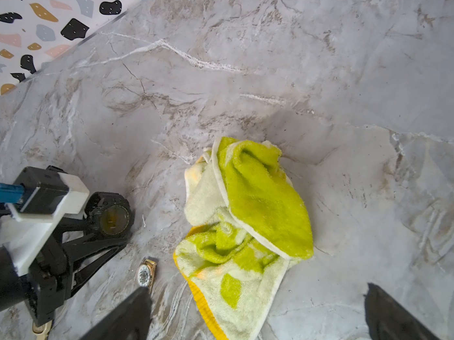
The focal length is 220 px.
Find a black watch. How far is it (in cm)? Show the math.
Position in the image: (114, 216)
Opposite edges: (109, 193), (109, 236)
Apparent size = 236 - 193 = 43 px
Real size ≈ 5.4 cm
Distance = focal length * real size / apparent size = 220 * 5.4 / 43 = 27.6 cm
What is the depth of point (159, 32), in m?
0.395
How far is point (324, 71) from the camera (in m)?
0.280
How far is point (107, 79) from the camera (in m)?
0.414
